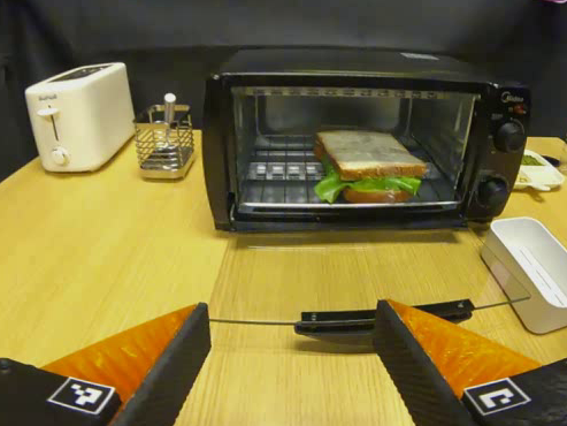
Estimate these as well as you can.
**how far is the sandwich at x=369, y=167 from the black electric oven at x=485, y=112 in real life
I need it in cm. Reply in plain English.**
The real-world distance between the black electric oven at x=485, y=112 and the sandwich at x=369, y=167 is approximately 14.0 centimeters.

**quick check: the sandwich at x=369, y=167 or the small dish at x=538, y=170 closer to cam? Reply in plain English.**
Of the two, the sandwich at x=369, y=167 and the small dish at x=538, y=170, the one nearest the camera is the sandwich.

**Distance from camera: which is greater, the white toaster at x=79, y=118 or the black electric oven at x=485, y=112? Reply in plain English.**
Measured from the camera, the farther of the white toaster at x=79, y=118 and the black electric oven at x=485, y=112 is the white toaster.

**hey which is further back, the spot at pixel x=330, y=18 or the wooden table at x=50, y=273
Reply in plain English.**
Comparing how far the spot at pixel x=330, y=18 and the wooden table at x=50, y=273 are from the camera, the farther is the spot at pixel x=330, y=18.

